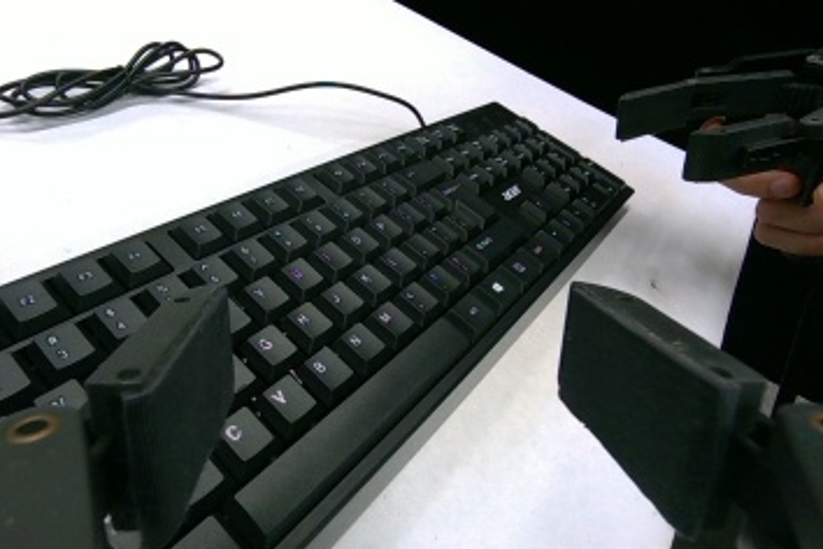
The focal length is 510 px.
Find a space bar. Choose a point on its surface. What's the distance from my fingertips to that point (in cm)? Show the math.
Where the fingertips would meet: pixel (401, 312), depth: about 11.4 cm
Space bar: pixel (273, 501), depth: about 14.2 cm
Forward = object depth - fingertip depth = 14.2 - 11.4 = 2.8 cm
Right of the fingertips: about -3.4 cm
Down from the fingertips: about 5.5 cm
Distance = sqrt(forward^2 + right^2 + down^2) = sqrt(2.8^2 + (-3.4)^2 + 5.5^2) = 7.0 cm
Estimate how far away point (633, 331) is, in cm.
7.9
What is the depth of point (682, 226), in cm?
37.5
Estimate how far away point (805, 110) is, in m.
0.263
